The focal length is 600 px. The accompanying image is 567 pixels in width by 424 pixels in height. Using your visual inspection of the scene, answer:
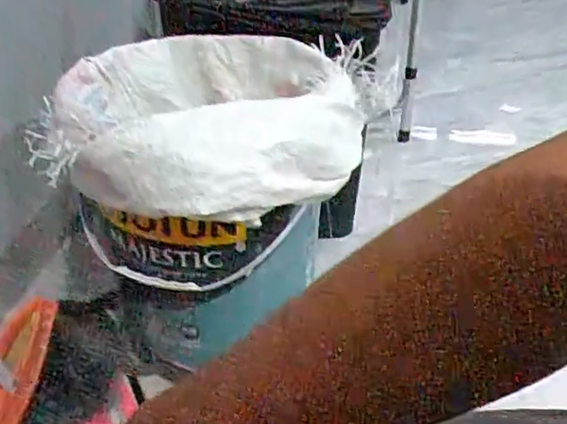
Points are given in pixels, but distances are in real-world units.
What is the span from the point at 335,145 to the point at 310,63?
154 millimetres

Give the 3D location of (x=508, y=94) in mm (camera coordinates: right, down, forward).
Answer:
(634, -333, 1698)

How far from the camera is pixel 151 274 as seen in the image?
662 millimetres

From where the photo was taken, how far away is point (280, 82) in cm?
77.3

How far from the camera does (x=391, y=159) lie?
4.185 ft

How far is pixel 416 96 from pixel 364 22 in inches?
24.43

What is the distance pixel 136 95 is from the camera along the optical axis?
0.76m

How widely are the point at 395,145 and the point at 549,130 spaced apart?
1.399 ft

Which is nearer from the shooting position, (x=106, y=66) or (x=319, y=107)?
(x=319, y=107)

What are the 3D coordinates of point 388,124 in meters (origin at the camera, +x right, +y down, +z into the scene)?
(0.231, -0.191, 1.323)

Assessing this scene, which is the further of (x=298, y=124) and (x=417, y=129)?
(x=417, y=129)

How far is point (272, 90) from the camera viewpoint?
0.79 meters

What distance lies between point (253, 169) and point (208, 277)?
0.16 meters

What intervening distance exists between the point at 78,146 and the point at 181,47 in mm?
280

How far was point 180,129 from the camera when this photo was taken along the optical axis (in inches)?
21.92

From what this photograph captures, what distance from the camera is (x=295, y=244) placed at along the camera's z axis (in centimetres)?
100.3

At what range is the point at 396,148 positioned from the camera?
1.29 m

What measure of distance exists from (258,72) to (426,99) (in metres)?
0.79

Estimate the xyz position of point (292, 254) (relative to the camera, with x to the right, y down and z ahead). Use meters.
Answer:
(0.015, 0.073, 1.022)

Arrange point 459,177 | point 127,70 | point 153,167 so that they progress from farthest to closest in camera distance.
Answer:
point 459,177
point 127,70
point 153,167

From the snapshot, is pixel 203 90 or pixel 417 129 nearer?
pixel 203 90

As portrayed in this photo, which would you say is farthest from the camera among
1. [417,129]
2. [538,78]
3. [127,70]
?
[538,78]

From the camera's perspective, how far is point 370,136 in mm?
1297
